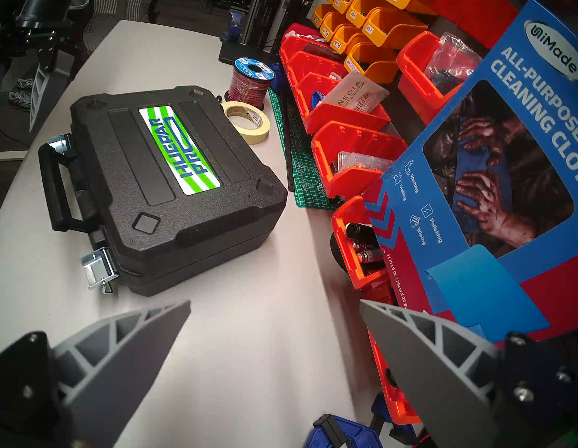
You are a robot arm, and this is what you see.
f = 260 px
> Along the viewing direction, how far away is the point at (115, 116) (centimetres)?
28.6cm
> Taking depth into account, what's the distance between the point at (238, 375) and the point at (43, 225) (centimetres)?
32.0cm
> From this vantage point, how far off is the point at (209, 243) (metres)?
0.266m
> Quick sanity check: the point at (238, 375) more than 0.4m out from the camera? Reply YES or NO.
NO
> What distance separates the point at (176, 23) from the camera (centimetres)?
246.1cm
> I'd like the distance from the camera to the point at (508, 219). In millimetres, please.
146mm
